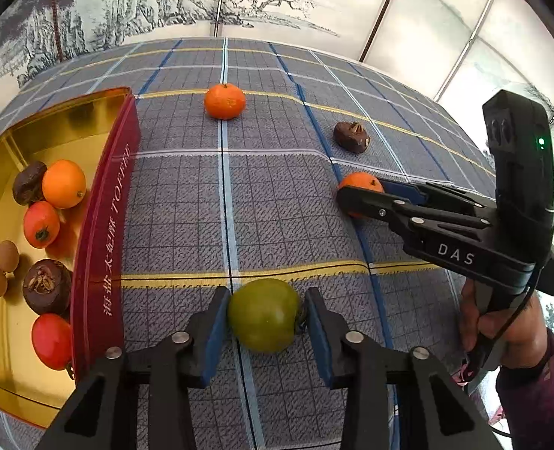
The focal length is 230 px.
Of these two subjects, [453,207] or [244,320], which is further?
[453,207]

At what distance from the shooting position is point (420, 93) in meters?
0.573

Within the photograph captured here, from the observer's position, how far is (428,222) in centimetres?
10.0

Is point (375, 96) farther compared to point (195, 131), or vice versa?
point (375, 96)

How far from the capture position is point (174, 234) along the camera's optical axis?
0.456 ft

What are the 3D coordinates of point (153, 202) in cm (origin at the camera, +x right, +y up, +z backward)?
(-8.8, 1.7, -14.7)

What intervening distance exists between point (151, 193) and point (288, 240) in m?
0.105

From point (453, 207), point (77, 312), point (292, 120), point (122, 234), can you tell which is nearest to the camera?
point (77, 312)

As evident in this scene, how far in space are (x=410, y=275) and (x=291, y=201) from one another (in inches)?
4.56

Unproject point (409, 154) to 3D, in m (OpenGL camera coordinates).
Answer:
(0.185, 0.100, -0.273)

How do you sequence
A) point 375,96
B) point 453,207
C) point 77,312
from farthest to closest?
point 375,96
point 453,207
point 77,312

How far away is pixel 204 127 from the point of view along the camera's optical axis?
199 millimetres

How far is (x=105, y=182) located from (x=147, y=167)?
0.066 metres

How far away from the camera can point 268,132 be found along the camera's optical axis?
214mm

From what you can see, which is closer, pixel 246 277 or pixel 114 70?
pixel 246 277

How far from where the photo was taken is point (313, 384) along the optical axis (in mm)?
108

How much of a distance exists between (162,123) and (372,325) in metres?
0.250

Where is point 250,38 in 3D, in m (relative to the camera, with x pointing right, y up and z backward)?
(-0.073, 0.566, -0.526)

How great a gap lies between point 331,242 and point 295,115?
0.527 ft

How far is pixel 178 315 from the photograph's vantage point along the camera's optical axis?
4.48 inches

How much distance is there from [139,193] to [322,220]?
0.454 feet

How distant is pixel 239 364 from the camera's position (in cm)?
10.8

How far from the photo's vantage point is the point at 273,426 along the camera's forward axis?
0.091 meters
